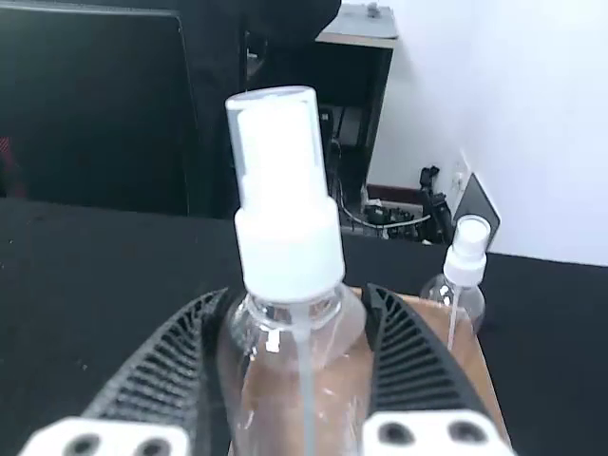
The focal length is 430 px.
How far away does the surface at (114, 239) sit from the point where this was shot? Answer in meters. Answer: approximately 0.411 m
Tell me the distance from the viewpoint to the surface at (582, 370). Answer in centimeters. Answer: approximately 33.4 cm
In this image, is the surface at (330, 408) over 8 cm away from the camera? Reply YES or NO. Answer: YES
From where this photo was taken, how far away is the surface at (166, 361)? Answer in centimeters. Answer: approximately 10.2 cm
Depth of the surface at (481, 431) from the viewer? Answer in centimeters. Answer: approximately 7.7 cm
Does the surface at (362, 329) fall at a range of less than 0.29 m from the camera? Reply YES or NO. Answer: YES
